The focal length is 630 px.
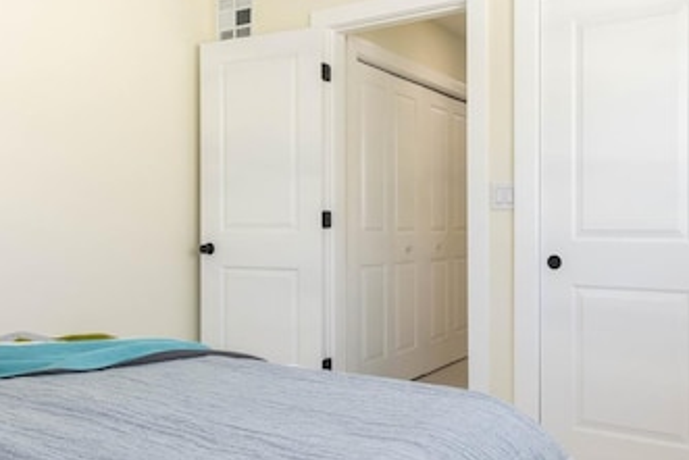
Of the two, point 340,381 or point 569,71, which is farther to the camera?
point 569,71

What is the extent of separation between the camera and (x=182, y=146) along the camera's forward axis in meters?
3.53

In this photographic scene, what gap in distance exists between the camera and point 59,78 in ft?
9.81

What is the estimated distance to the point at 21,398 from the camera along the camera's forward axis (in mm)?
1329

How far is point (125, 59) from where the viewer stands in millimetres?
3265

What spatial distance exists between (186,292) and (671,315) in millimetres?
2454

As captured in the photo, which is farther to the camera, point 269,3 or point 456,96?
point 456,96

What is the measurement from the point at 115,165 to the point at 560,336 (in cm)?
226

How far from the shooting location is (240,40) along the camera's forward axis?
341 centimetres

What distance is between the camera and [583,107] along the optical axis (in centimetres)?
248

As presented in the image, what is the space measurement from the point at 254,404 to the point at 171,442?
240 millimetres

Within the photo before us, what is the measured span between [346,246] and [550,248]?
1.14 meters

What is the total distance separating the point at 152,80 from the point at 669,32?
8.13 feet

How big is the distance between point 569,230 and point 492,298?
45cm

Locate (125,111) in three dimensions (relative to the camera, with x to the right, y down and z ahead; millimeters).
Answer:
(-1079, -591, 3262)

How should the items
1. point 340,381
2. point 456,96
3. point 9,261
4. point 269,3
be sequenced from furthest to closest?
point 456,96 → point 269,3 → point 9,261 → point 340,381

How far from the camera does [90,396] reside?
1327mm

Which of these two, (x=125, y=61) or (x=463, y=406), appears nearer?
(x=463, y=406)

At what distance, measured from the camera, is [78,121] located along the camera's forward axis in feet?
10.0

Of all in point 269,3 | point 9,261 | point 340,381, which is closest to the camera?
point 340,381

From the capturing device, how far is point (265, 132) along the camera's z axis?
131 inches

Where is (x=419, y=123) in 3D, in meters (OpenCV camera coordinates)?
(0.51, -0.70, 4.16)

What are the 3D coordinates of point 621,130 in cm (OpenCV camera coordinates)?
(110, -39, 240)
